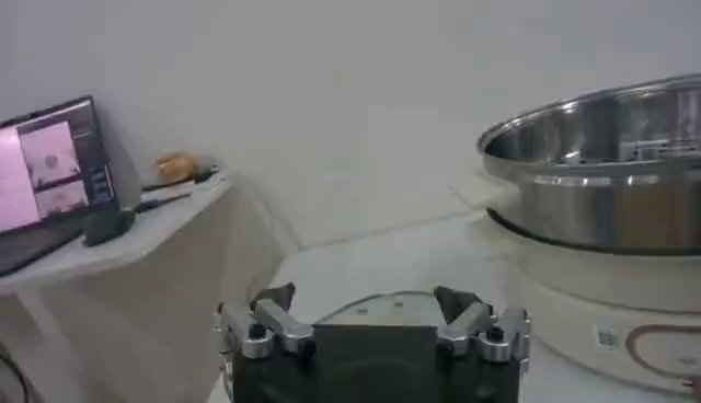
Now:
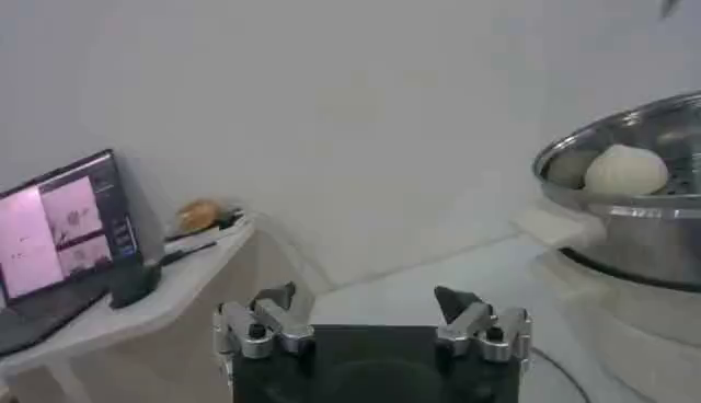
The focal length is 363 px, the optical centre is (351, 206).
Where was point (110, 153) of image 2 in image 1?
[90, 100]
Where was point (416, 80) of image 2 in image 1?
[393, 54]
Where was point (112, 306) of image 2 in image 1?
[85, 243]
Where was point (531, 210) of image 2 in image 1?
[468, 178]
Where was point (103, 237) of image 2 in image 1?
[81, 182]
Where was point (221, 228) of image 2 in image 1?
[196, 182]
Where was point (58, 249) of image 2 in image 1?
[35, 190]
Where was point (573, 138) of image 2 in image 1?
[519, 120]
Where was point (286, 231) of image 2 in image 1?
[260, 190]
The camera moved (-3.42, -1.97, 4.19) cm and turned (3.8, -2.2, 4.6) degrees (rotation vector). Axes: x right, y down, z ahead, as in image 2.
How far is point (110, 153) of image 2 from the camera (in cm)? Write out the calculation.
Match in image 1: (90, 100)
Lens distortion: small
Corrected for the turn = (90, 100) rotated by (-3.8, 2.2, -4.6) degrees = (108, 148)
Parallax in y = 148 − 153 = -5 px, too small to triangulate
Depth by eye ≈ 75.3 cm
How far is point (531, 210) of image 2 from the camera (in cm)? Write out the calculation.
Match in image 1: (468, 178)
Lens distortion: small
Corrected for the turn = (468, 178) rotated by (-3.8, 2.2, -4.6) degrees = (481, 192)
Parallax in x = 481 − 531 = -50 px
Pixels from centre = 481 − 351 = 130 px
Depth = (focal length × move right − pixels from centre × move ahead) ÷ parallax = (363 × (-3.42) − 130 × 4.19) ÷ (-50) = (-1241.46 − 544.7) ÷ (-50) = -1786.16 ÷ (-50) = 35.7 cm
